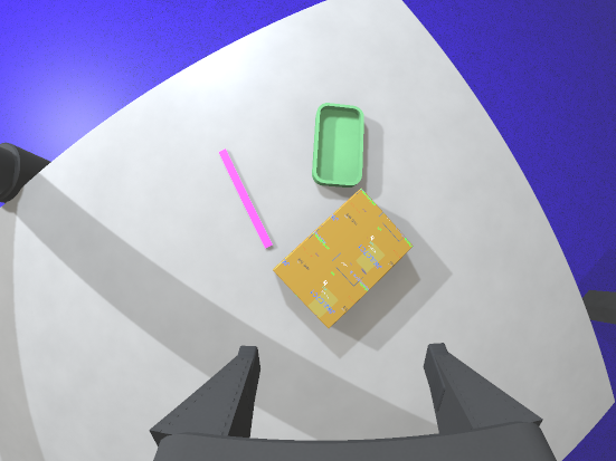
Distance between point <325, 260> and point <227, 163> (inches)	6.8
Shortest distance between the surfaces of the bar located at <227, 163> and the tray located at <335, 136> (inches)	3.3
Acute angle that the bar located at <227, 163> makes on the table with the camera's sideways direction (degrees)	63
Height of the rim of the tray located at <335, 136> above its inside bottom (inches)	0.5
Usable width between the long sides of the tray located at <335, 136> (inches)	2.1
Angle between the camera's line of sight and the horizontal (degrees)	84
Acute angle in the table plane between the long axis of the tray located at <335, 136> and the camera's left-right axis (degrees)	87
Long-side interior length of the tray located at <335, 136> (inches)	3.9
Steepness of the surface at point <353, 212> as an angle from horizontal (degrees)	0
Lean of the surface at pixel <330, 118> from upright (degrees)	90
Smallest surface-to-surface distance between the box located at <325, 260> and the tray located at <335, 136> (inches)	0.3
